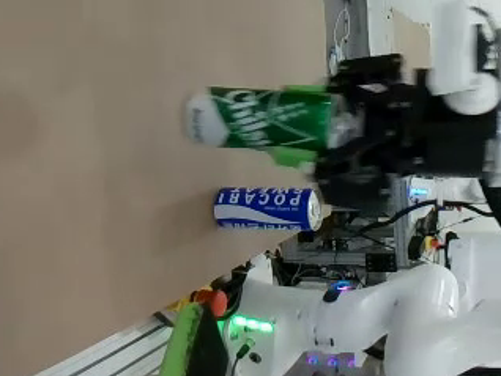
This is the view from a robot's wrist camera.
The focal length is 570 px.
The length of the blue can at x=290, y=208 is what?
around 5.3 inches
how wide would u say the blue can at x=290, y=208 is
Maybe 2.0 inches.
Find the distance between the blue can at x=290, y=208 and the camera.
26.6 inches or so.
